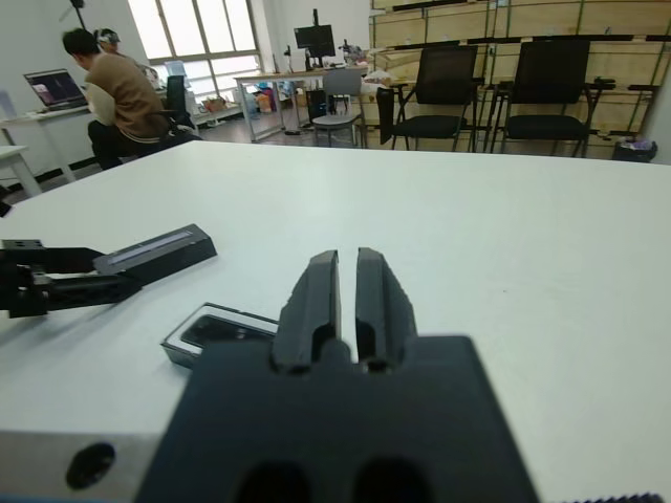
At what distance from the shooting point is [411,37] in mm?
2743

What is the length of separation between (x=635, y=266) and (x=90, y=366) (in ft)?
1.62

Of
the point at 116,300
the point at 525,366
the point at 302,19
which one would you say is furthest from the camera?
the point at 302,19

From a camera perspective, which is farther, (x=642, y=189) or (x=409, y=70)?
(x=409, y=70)

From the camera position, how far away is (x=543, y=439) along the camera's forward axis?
178mm

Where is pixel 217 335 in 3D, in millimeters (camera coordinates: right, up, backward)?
(-97, -51, -234)

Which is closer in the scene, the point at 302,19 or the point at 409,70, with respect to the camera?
the point at 409,70

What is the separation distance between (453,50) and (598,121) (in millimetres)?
1163

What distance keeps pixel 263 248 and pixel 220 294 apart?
3.57 inches

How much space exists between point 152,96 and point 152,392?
8.356 ft

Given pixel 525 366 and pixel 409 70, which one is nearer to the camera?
pixel 525 366

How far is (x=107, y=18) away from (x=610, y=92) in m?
4.71

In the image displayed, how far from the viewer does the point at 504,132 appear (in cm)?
217.0

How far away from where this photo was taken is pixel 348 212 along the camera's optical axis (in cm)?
45.2

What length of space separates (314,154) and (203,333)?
0.58 metres

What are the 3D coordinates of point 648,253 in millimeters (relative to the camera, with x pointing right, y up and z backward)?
(312, 16, -314)

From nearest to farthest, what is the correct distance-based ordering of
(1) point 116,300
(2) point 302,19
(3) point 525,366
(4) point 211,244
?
(3) point 525,366, (1) point 116,300, (4) point 211,244, (2) point 302,19

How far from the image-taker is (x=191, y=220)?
1.542 ft

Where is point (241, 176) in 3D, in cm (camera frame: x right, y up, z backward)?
(-21.0, 18.6, -62.5)

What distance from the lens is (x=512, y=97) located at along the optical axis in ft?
7.20

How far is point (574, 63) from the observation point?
198.7 centimetres

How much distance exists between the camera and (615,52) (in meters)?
1.97

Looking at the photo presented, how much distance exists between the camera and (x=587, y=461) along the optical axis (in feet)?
0.55
